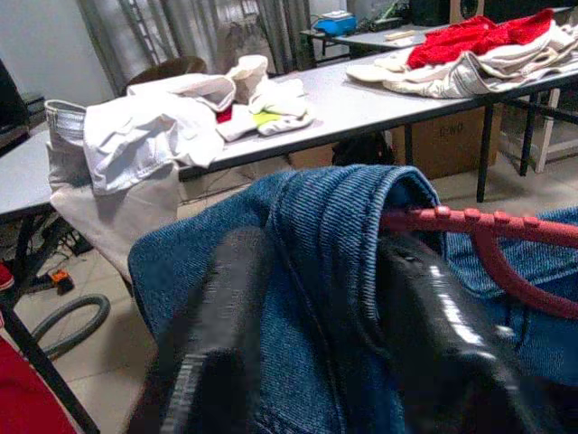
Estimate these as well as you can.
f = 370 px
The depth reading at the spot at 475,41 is 0.821 m.
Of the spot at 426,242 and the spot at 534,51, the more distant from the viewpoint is the spot at 534,51.
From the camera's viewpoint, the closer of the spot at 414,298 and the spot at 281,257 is the spot at 414,298.
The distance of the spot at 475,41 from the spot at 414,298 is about 0.945 m.
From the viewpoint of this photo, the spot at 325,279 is 0.089 m away.
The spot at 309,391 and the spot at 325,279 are 0.032 m apart.
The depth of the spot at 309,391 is 0.098 m.
